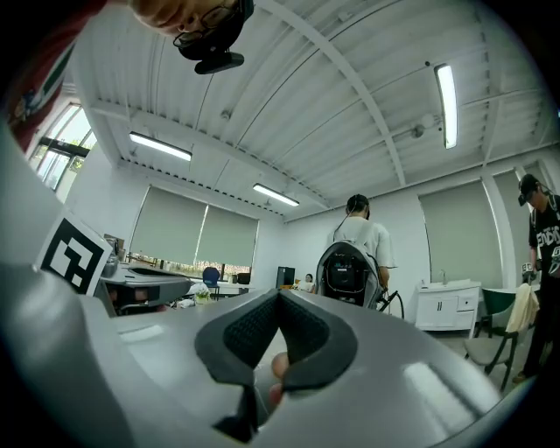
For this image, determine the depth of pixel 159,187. 264.8 cm
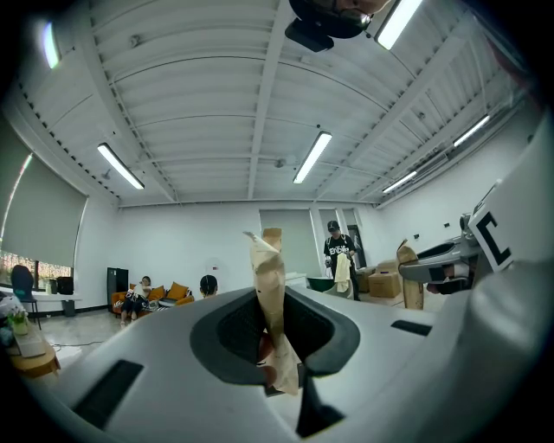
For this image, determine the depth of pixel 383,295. 195.0 cm
